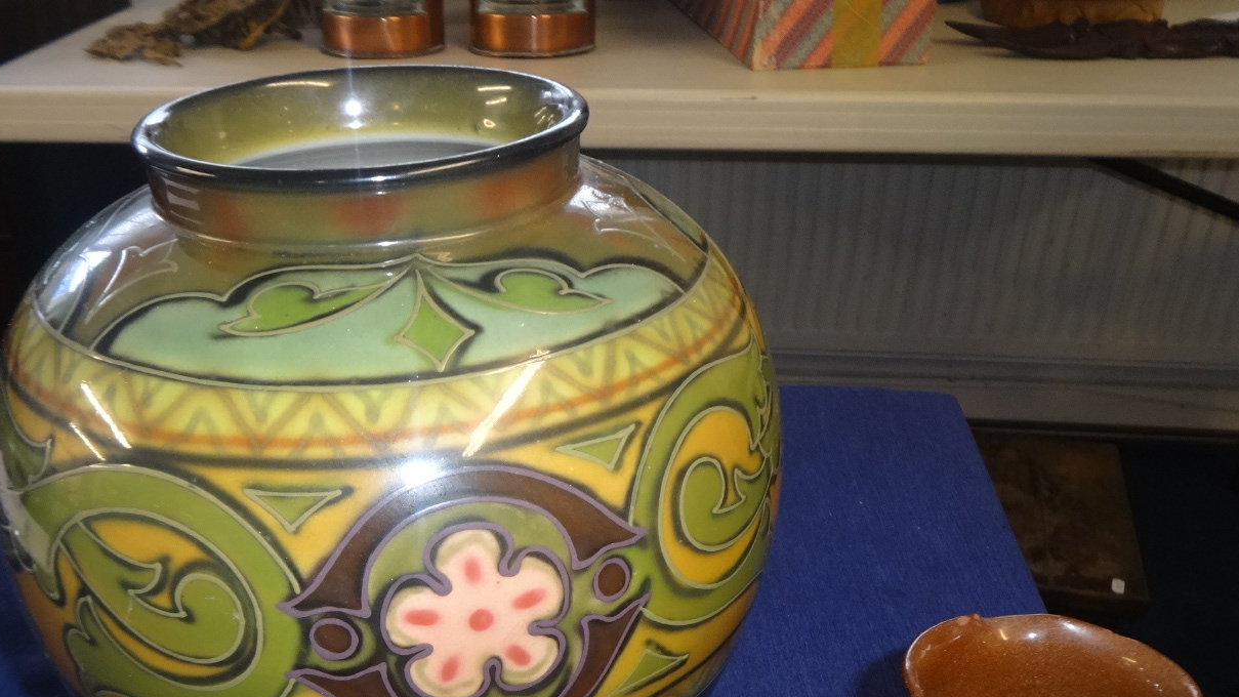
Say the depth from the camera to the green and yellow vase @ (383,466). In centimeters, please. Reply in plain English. In this image, the depth of the green and yellow vase @ (383,466) is roughly 46.3cm.
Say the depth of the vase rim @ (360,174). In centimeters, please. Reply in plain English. In this image, the depth of the vase rim @ (360,174) is roughly 46.8cm.
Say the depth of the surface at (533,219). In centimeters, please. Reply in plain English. In this image, the depth of the surface at (533,219) is roughly 50.7cm.
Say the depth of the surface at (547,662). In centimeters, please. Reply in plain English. In this image, the depth of the surface at (547,662) is roughly 49.1cm.
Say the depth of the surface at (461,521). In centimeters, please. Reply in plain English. In this image, the depth of the surface at (461,521) is roughly 46.8cm.
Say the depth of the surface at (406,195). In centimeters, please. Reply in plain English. In this image, the depth of the surface at (406,195) is roughly 47.8cm.
